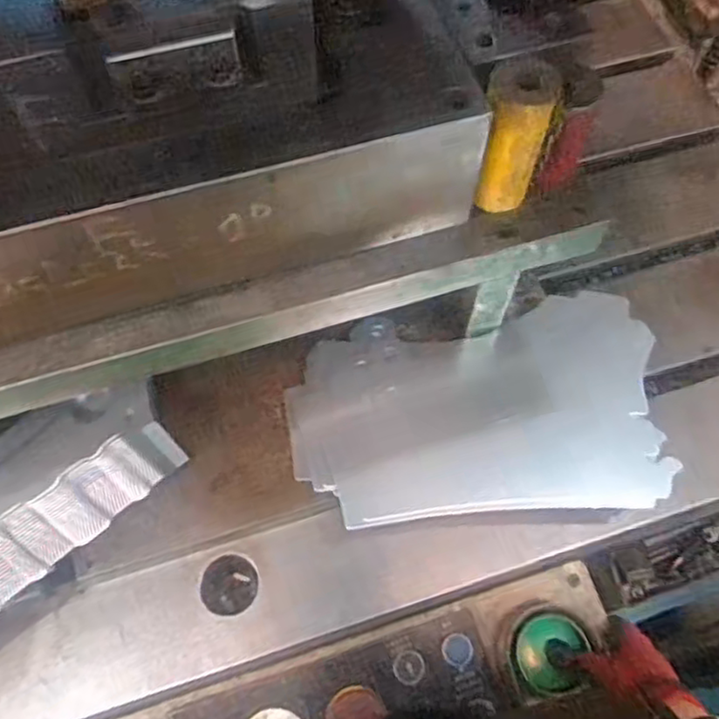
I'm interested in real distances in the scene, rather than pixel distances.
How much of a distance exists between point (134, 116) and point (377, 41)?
0.170 meters

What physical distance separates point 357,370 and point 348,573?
19.0cm

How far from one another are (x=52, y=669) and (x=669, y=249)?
804 mm

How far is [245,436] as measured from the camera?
65.4cm

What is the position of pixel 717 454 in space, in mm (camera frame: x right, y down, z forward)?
(393, 104, 737)

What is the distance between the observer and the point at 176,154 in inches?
17.14

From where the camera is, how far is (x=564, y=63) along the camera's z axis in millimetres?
504

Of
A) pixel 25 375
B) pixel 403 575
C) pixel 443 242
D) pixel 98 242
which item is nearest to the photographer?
pixel 98 242

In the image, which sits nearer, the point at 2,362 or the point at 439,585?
the point at 2,362

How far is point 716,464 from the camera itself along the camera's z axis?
0.736m

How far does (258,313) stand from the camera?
53.1cm

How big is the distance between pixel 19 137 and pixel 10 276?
9.4cm

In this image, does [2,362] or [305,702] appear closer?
[2,362]

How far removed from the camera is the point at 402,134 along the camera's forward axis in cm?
45.9

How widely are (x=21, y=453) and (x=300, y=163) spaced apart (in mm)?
353

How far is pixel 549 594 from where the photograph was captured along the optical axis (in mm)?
680

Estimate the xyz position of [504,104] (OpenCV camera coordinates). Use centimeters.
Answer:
(10.1, -17.7, 46.5)

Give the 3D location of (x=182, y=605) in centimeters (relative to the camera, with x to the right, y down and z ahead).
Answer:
(-16.0, 22.2, 60.7)

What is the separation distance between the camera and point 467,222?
54.9cm

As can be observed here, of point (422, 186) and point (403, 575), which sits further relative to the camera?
point (403, 575)

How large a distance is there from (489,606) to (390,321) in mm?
300

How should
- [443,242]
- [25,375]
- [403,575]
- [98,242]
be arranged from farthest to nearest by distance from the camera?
[403,575]
[443,242]
[25,375]
[98,242]

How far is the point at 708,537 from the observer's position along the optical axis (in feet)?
3.108
